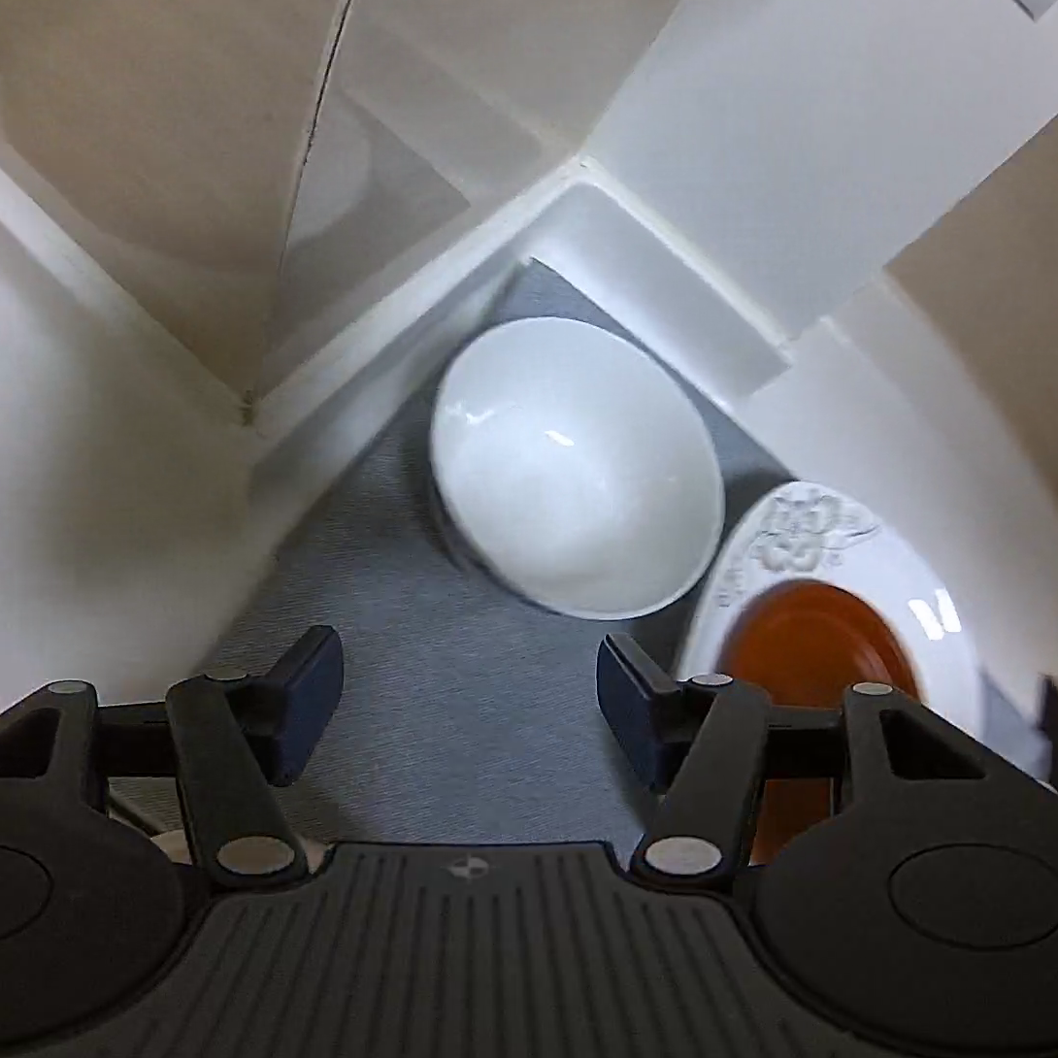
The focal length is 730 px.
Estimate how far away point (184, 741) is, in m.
0.080
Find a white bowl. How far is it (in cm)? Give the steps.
Position in the image: (573, 457)
Endpoints: (481, 336), (671, 601)
Apparent span = √((671 − 481)² + (601 − 336)²) = 326 px
Physical span ≈ 12.6 cm
Distance from the camera = focal length × physical span / apparent span = 730 × 12.6 / 326 = 28.2 cm
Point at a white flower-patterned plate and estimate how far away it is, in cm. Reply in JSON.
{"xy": [805, 531], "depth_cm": 34.5}
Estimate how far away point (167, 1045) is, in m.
0.036
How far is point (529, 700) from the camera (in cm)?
28.7
